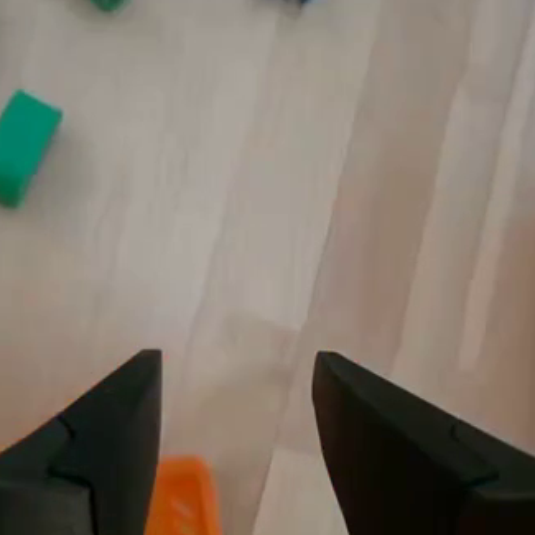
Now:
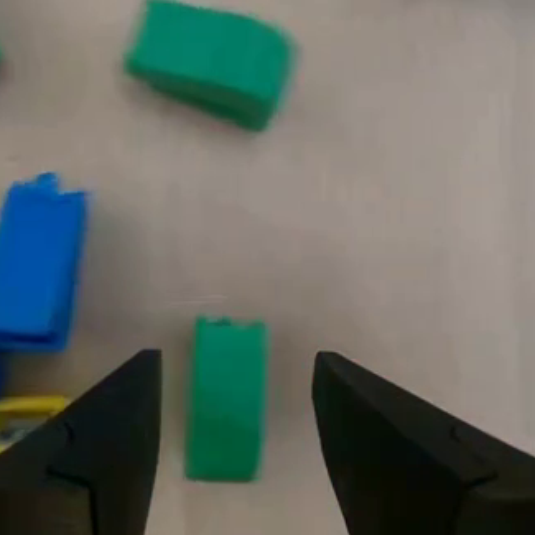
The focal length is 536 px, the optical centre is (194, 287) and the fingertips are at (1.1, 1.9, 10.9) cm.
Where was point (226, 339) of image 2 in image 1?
[25, 112]
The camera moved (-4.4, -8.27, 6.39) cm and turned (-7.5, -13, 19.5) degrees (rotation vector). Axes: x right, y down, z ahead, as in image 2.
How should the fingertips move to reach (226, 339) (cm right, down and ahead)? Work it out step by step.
Match in image 1: (25, 112)
Lens distortion: small
Without the rotation = (25, 112) rotated by (7.5, 13, -19.5) degrees = (86, 91)
Shift in y = 91 - 339 = -248 px
Pixels from centre = 91 - 287 = -196 px
Depth = (focal length * move down - pixels from centre * move ahead) / shift = (536 * (-8.27) - (-196) * 6.39) / (-248) = (-4432.72 - (-1252.44)) / (-248) = -3180.28 / (-248) = 12.8 cm
Right of the camera = (x - centre x) * depth / focal length = (226 - 194) * 12.8 / 536 = 0.8 cm
Down from the camera = (y - centre y) * depth / focal length = (339 - 287) * 12.8 / 536 = 1.2 cm
From the fingertips = (right, down, depth) - fingertips = (0.8, 1.2, 12.8) - (1.1, 1.9, 10.9) = (-0.3, -0.7, 1.9) cm
Between the fingers? no
